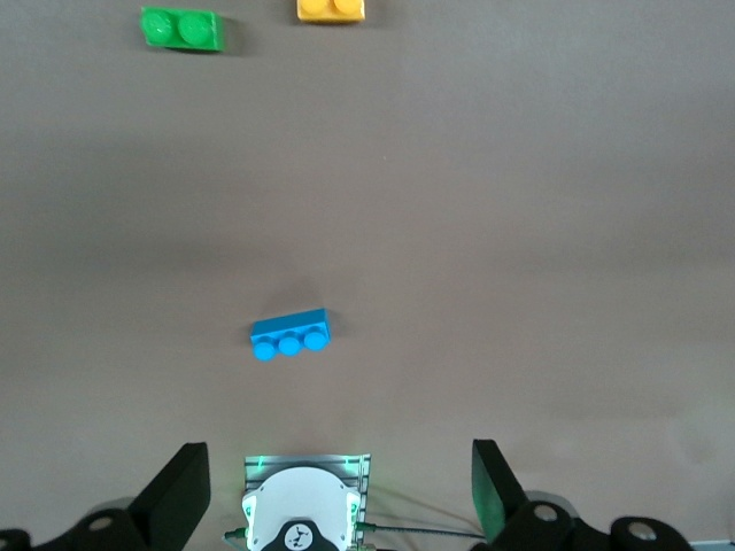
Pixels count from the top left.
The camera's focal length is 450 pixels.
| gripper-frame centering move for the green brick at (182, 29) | Left: 6.2 in, then up: 10.4 in |
